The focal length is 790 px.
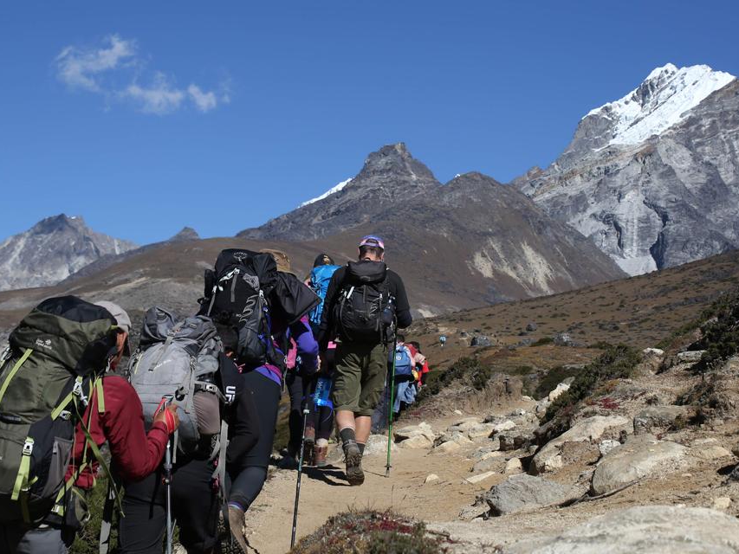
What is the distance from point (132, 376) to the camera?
3930 millimetres

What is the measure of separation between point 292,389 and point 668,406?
150 inches

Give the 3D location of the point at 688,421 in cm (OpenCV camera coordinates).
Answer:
(284, 128, 698)

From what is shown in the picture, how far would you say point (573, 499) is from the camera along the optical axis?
602 cm

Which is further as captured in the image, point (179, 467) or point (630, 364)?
point (630, 364)

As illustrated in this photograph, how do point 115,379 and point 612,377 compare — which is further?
point 612,377

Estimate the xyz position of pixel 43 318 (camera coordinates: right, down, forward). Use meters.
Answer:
(-1.35, 0.17, 3.31)

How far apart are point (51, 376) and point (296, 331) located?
9.13 ft

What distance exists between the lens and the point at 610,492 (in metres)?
5.66

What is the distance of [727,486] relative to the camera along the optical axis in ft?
16.2

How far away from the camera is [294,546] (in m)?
4.84

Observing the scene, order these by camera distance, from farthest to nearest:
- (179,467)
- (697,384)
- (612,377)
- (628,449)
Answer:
(612,377) → (697,384) → (628,449) → (179,467)

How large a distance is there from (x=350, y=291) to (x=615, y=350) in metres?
6.90

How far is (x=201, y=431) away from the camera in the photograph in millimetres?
3975

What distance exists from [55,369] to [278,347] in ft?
7.92

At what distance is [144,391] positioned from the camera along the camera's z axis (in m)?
3.86

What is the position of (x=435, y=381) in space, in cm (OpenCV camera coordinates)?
(140, 222, 1677)

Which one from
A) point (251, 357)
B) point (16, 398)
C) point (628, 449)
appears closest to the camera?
point (16, 398)

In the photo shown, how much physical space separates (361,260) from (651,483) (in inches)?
123

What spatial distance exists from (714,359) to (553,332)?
57.2 m

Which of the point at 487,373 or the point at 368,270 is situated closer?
the point at 368,270

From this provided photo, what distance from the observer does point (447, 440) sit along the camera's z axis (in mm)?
10904

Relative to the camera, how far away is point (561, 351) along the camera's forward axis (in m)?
22.0
